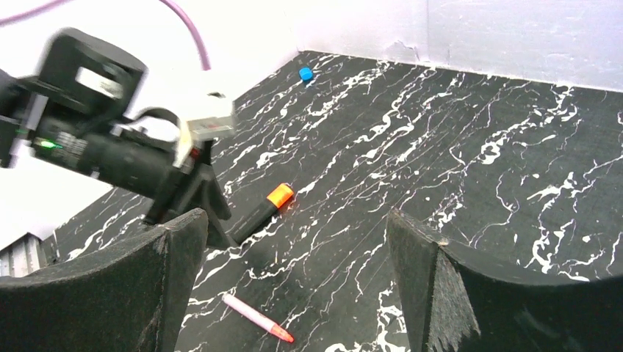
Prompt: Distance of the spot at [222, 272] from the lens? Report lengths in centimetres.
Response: 40.8 centimetres

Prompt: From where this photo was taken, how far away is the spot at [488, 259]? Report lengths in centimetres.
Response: 8.6 centimetres

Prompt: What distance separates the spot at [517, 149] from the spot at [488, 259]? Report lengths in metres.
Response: 0.391 metres

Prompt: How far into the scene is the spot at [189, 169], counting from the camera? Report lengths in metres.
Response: 0.298 metres

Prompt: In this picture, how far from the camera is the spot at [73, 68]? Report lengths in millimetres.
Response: 244 millimetres

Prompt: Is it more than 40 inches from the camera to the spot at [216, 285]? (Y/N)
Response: N

